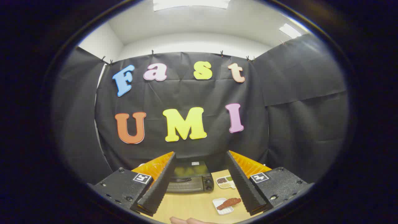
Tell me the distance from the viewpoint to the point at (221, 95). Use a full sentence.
The depth of the point at (221, 95) is 36.2 inches.
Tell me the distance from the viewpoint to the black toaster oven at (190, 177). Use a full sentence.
The depth of the black toaster oven at (190, 177) is 16.2 inches.
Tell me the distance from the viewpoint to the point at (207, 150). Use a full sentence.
The depth of the point at (207, 150) is 31.4 inches.
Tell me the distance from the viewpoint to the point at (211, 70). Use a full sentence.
The depth of the point at (211, 70) is 37.6 inches.
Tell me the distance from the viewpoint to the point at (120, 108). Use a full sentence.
The depth of the point at (120, 108) is 26.8 inches.
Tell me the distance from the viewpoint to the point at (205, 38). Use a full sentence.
The depth of the point at (205, 38) is 38.4 inches.
